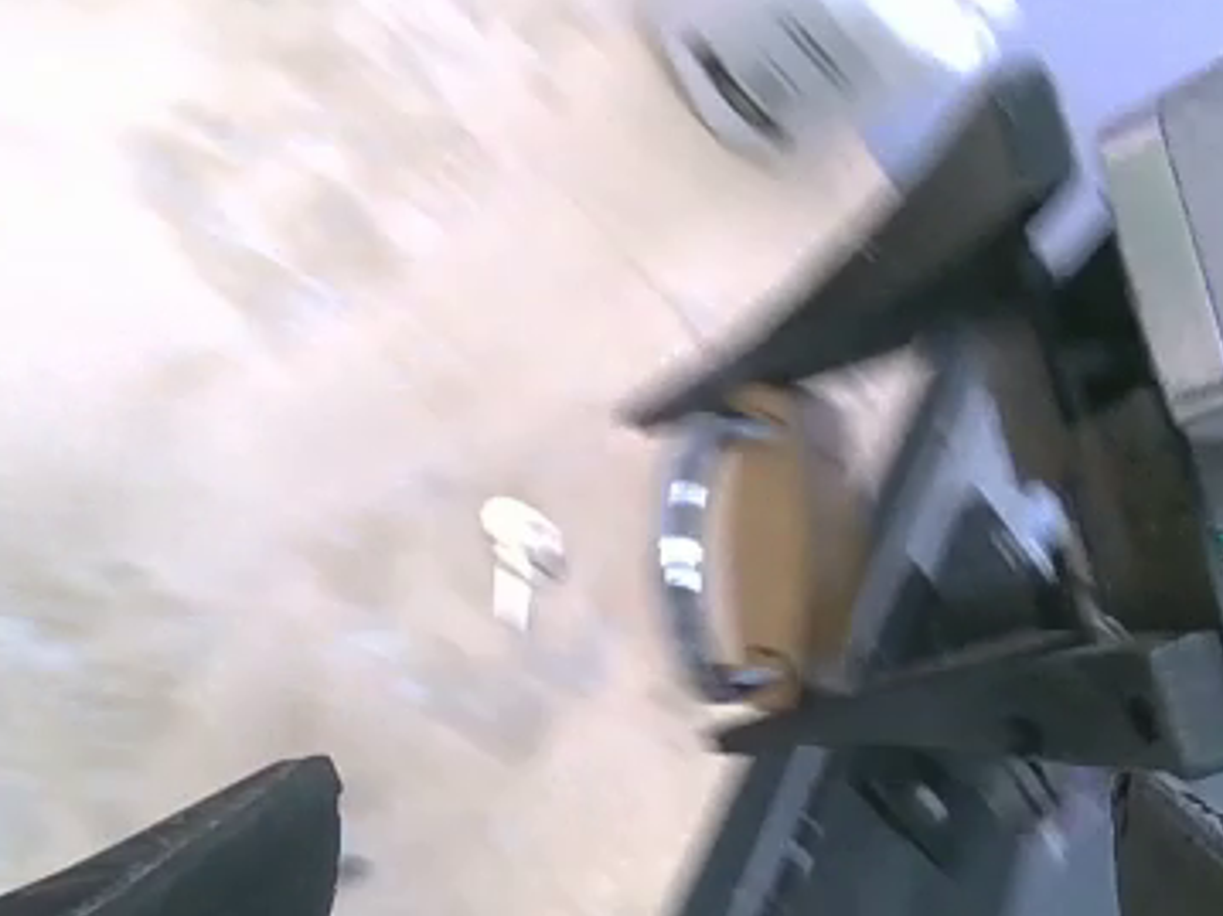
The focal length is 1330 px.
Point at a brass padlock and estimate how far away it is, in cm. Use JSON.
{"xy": [764, 502], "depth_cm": 27.1}
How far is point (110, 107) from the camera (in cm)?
38.7
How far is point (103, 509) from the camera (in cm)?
35.1
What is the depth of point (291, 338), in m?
0.411
